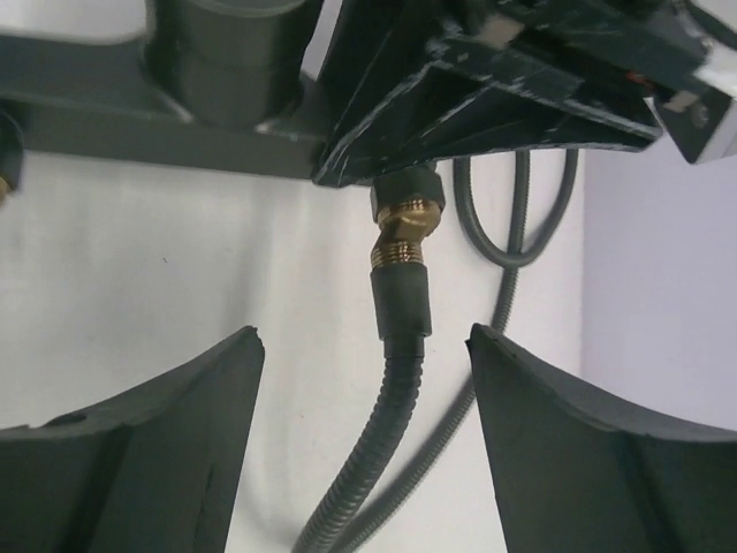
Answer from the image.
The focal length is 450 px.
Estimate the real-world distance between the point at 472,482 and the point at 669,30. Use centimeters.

~43.3 cm

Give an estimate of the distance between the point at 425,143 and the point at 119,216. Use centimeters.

Estimated: 14.4 cm.

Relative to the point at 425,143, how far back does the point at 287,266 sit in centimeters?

The point at 287,266 is 11.2 cm farther back.

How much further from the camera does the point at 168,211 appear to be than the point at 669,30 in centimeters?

Looks like 9.9 cm.

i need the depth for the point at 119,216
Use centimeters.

I'd say 20.7 cm.

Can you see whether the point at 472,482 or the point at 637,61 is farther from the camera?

The point at 472,482 lies farther out.

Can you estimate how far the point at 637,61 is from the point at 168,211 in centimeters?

That's roughly 20.2 cm.

